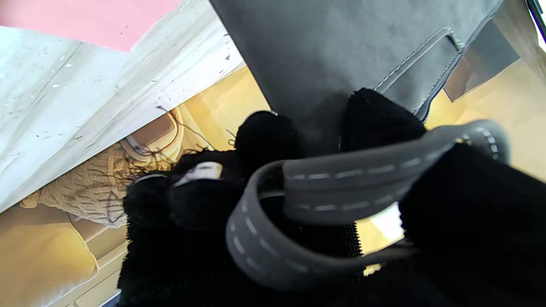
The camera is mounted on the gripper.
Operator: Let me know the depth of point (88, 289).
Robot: Approximately 45.1 centimetres.
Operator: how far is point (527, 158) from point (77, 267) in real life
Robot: Approximately 121.4 centimetres.
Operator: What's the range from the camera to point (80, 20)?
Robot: It's roughly 16.6 centimetres from the lens.
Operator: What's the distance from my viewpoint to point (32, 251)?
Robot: It's roughly 44.6 centimetres from the lens.
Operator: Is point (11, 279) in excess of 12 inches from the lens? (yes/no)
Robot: yes
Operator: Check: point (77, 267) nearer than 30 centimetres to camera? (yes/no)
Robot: no
